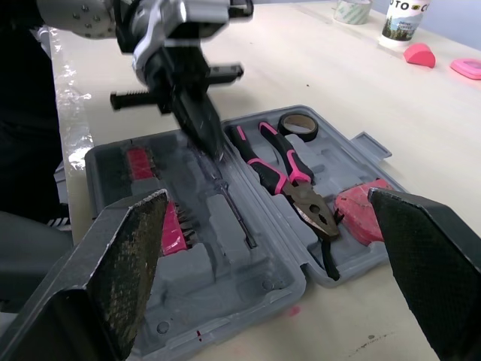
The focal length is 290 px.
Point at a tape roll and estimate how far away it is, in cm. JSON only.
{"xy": [358, 14], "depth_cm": 62.0}
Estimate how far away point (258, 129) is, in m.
0.312
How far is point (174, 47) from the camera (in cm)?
24.2
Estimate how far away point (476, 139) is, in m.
0.336
